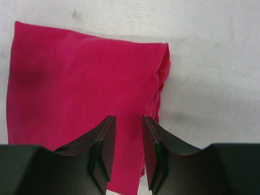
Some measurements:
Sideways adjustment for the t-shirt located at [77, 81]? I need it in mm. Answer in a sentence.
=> The side offset from the fingertips to the t-shirt located at [77, 81] works out to 64 mm left.
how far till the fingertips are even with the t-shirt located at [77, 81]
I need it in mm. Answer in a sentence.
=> The remaining forward travel before the fingers are even with the t-shirt located at [77, 81] is 67 mm.
